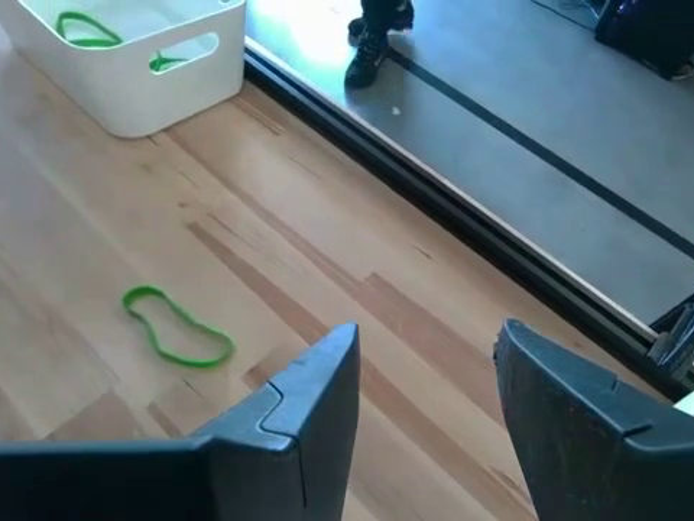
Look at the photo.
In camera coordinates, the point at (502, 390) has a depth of 9.5 cm.
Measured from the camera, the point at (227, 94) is 41.2 cm away.
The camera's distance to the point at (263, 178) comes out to 37.0 cm.
